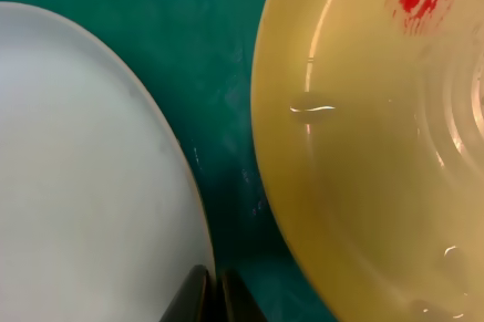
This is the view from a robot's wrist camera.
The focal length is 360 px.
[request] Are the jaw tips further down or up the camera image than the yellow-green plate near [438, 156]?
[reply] down
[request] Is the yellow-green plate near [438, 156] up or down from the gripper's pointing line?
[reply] up
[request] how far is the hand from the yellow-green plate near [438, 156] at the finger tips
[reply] approx 7.9 centimeters
